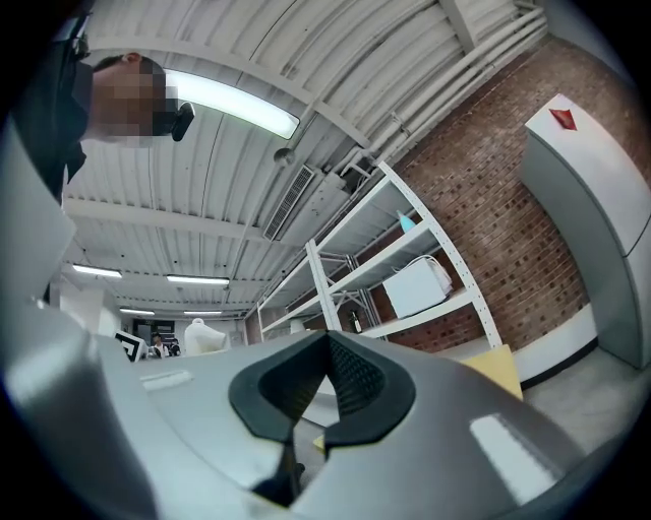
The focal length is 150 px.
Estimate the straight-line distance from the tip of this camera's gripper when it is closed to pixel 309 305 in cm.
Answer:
138.3

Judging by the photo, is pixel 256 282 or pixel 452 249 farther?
pixel 256 282

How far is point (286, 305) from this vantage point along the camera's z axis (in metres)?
2.908

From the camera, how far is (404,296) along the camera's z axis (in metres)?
0.794

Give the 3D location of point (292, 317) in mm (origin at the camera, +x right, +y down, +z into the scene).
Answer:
(-456, 748, 1761)

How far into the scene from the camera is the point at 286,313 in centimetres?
306.4

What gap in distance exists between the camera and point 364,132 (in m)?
1.473

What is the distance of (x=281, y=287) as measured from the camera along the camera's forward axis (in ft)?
6.369

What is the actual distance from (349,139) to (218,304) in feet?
18.606

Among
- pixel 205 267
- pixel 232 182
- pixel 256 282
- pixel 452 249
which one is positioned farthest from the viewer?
pixel 256 282

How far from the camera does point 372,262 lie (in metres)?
0.948

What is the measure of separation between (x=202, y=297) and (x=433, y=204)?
560.2 cm

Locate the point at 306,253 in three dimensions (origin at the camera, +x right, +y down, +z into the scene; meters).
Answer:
(-0.419, -0.047, 2.729)

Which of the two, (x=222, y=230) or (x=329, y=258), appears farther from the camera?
(x=222, y=230)

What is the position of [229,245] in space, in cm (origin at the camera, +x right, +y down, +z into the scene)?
(-176.2, -18.8, 240.4)

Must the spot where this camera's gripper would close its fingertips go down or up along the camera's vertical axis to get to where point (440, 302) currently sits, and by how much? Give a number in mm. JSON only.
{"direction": "down", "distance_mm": 180}

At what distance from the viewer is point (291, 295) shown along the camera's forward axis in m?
2.392

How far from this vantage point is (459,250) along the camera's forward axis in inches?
41.61

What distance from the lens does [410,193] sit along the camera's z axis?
2.593 ft

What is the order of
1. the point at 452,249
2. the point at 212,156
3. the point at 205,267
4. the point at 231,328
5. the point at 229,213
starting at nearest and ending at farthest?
1. the point at 452,249
2. the point at 212,156
3. the point at 229,213
4. the point at 205,267
5. the point at 231,328

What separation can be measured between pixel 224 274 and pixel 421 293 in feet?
12.381

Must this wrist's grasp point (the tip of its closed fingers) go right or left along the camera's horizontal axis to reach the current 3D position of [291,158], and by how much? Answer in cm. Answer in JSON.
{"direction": "left", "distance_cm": 33.2}

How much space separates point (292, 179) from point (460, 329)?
7.709ft

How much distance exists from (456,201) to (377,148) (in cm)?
89.2

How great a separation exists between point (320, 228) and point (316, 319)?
141.1 cm

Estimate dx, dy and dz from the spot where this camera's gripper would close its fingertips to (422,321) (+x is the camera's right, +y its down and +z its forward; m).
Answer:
(0.479, 0.282, 0.573)
